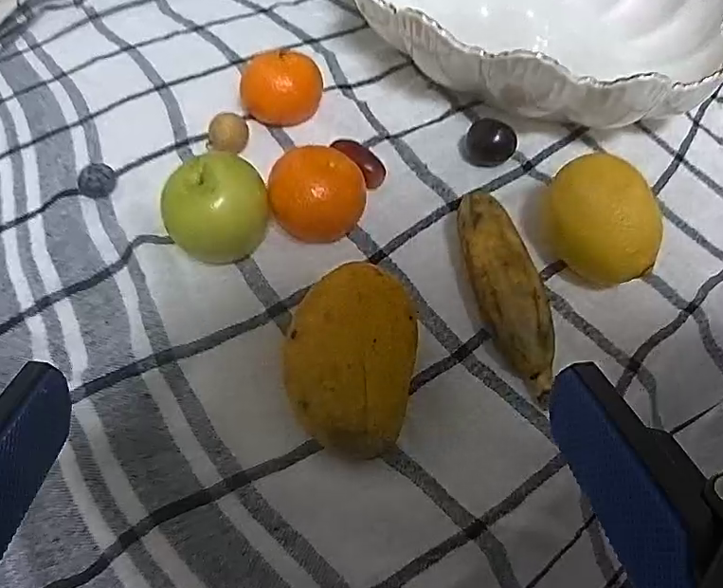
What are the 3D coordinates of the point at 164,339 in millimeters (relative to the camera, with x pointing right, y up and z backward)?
(-84, -21, -241)

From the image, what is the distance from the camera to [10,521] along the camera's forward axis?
7.7cm

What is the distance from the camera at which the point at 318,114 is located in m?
0.331

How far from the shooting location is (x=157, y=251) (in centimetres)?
26.6

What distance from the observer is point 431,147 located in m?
0.320

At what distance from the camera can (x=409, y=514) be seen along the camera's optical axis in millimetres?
206

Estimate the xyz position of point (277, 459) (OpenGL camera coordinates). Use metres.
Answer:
(-0.031, -0.064, -0.216)

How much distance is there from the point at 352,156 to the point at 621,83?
144mm

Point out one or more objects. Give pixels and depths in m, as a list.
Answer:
- scalloped white bowl (545, 22): 0.413 m
- checked cloth (223, 553): 0.193 m
- green apple (215, 207): 0.238 m
- dark plum (488, 142): 0.300 m
- mango (352, 356): 0.209 m

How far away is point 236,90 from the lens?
13.58 inches

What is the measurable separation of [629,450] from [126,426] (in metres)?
0.192

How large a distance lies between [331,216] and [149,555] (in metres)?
0.162

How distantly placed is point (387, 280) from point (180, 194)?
9.5cm

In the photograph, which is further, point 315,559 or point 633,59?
point 633,59

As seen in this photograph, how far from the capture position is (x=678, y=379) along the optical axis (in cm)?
24.3

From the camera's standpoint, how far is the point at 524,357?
0.230 meters

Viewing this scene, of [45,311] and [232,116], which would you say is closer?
[45,311]

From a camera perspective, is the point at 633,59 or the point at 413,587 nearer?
the point at 413,587
